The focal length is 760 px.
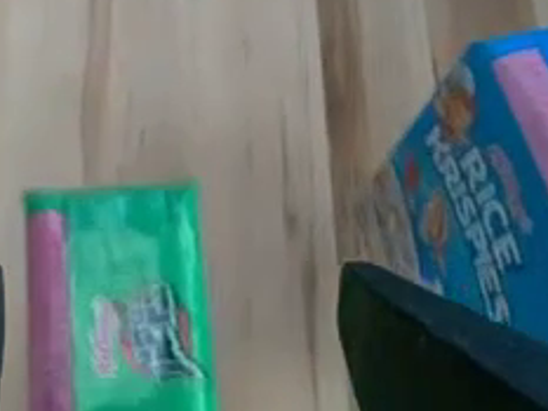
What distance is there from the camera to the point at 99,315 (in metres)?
0.155

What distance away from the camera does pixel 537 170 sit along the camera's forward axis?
18.1cm

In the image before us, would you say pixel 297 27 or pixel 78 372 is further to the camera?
pixel 297 27

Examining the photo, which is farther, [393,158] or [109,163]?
[109,163]

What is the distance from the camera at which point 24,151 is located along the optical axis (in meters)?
0.298

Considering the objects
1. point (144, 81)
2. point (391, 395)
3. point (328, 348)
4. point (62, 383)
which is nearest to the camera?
point (391, 395)

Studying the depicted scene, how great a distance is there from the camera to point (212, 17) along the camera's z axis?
0.327m

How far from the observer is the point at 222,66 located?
0.320 metres

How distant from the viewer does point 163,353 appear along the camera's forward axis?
6.08 inches

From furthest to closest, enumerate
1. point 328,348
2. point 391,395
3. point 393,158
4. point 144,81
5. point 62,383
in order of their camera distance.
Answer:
point 144,81
point 328,348
point 393,158
point 62,383
point 391,395

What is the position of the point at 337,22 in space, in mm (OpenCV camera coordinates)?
(26, -78, 332)

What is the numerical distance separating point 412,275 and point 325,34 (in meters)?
0.120

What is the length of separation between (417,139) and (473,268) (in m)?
0.041

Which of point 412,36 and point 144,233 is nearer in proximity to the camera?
point 144,233

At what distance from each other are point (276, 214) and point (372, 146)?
48 millimetres

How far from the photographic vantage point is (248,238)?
0.296m

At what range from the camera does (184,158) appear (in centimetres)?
30.4

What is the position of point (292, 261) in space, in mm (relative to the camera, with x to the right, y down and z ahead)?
(6, 21, 295)

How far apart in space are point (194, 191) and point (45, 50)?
0.573 feet

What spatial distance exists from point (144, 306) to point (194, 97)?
0.557 ft

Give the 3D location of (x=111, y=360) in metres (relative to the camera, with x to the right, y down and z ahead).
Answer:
(-0.033, 0.031, 0.152)

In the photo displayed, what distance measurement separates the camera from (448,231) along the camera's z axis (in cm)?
23.0
